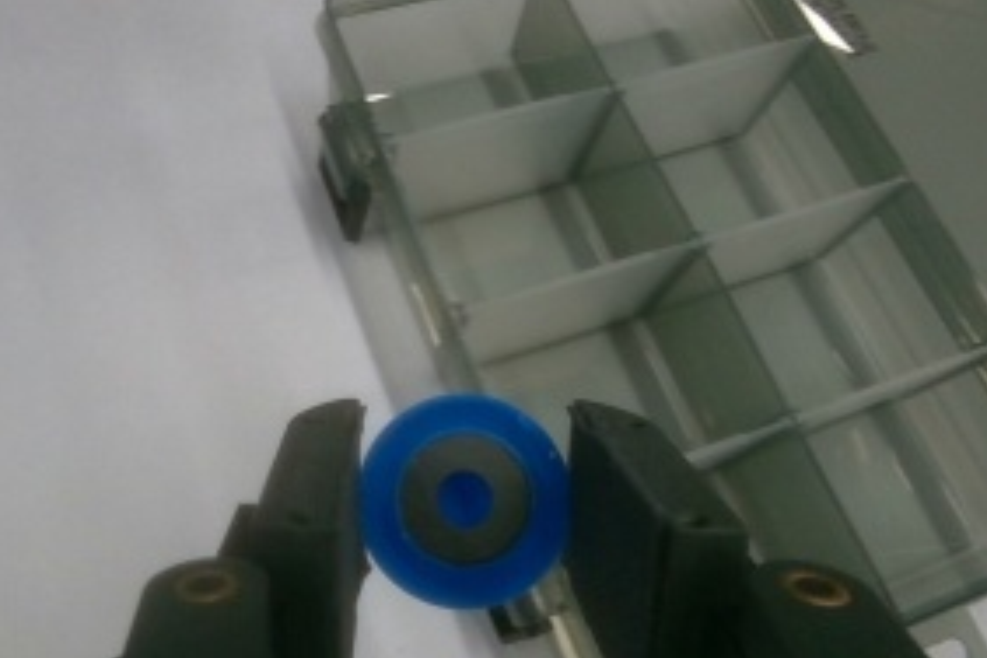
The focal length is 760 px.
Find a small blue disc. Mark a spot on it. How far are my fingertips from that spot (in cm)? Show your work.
Where the fingertips would meet: at (454, 454), depth ≈ 11.2 cm
Small blue disc: at (463, 498), depth ≈ 8.7 cm
Ahead = object depth - fingertip depth = 8.7 - 11.2 = -2.5 cm
Right of the fingertips ≈ -0.1 cm
Down from the fingertips ≈ 0.4 cm
Straight-line distance = √(ahead² + right² + down²) = √((-2.5)² + (-0.1)² + 0.4²) = 2.5 cm
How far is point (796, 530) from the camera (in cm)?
18.3
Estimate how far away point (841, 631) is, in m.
0.060
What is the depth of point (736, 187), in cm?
23.9
